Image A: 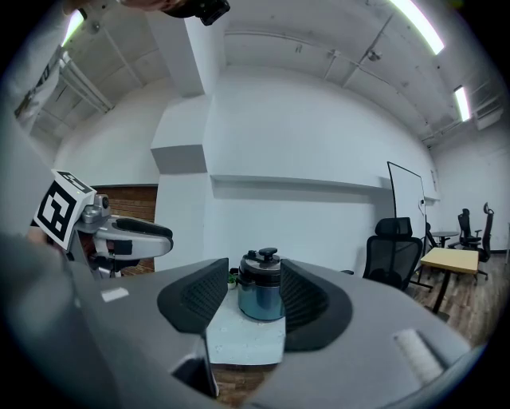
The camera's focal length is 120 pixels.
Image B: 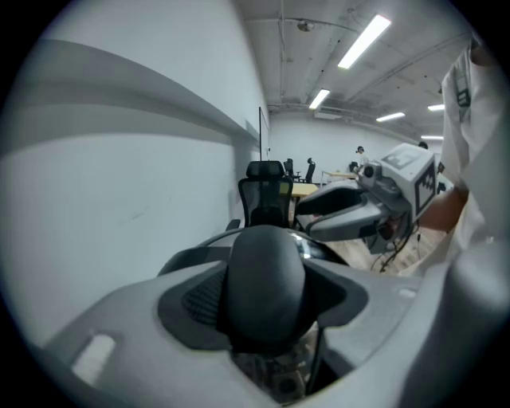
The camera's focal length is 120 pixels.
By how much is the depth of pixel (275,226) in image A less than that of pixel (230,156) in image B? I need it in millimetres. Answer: 215 millimeters.
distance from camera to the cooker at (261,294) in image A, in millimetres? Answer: Around 374 millimeters.
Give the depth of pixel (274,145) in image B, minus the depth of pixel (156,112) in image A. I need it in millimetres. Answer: 3651 millimeters.
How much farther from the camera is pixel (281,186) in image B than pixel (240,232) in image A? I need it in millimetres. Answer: 179 millimeters.
